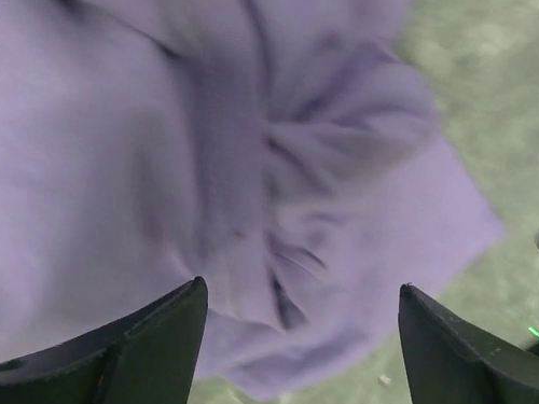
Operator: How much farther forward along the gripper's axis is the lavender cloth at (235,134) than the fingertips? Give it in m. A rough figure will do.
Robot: 0.05m
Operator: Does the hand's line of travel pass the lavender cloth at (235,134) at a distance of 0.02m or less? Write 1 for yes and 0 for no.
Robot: 0
